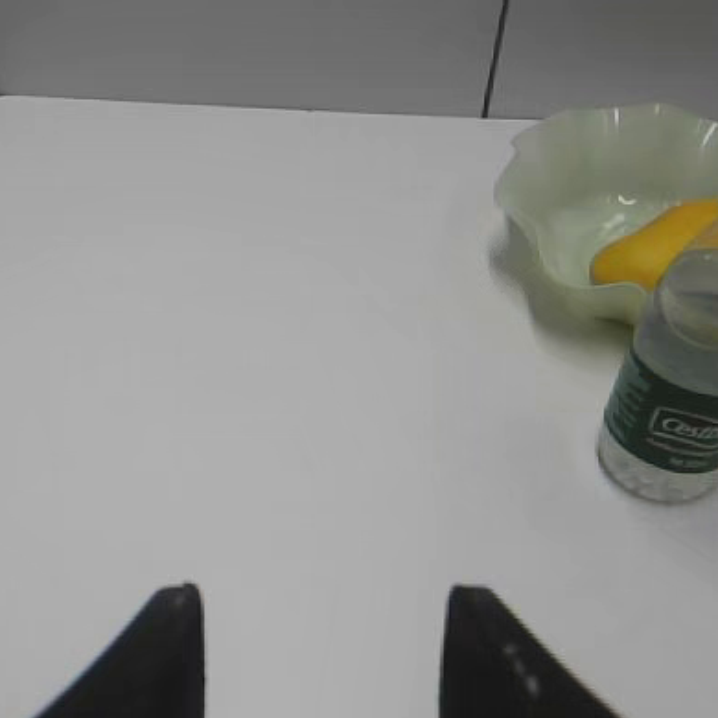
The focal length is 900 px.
Along where the gripper points, the separation between its tips and the bottle at pixel column 698, row 372 is 0.266 m.
The lateral shift required before the jaws line up with the bottle at pixel column 698, row 372 is 0.165 m to the right.
